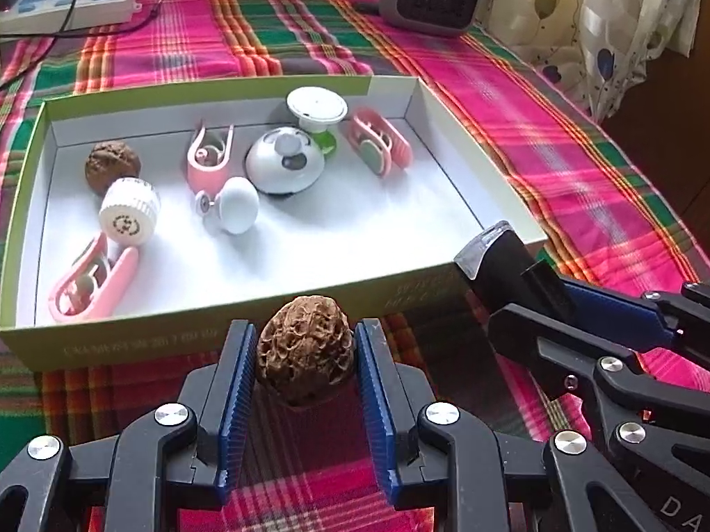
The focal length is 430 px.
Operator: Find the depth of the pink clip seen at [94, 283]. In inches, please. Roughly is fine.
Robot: 6 in.
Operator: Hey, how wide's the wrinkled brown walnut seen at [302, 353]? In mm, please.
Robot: 28 mm.
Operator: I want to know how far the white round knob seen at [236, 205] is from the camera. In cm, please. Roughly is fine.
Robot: 19 cm.
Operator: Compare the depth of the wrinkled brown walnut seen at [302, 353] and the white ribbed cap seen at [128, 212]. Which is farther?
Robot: The white ribbed cap.
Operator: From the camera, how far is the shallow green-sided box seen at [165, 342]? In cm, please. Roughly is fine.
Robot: 15 cm.
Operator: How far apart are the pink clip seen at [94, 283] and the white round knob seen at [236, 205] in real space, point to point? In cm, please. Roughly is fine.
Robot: 7 cm.
